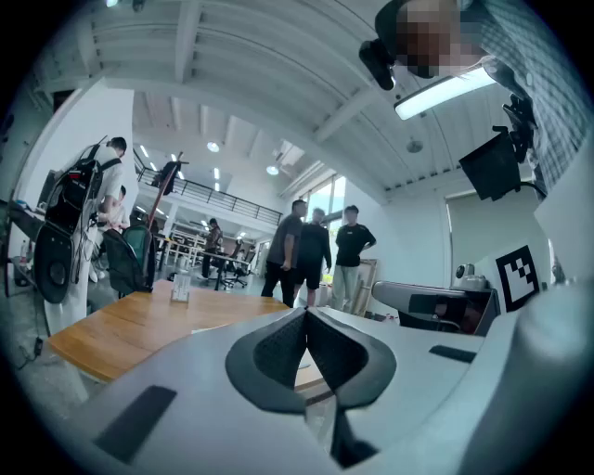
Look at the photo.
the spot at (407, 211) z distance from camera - 221.3 cm.
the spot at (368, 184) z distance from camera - 225.3 cm.
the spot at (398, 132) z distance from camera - 137.3 cm.
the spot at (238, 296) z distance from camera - 101.8 cm.
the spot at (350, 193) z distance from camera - 349.2 cm.
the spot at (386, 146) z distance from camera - 164.0 cm.
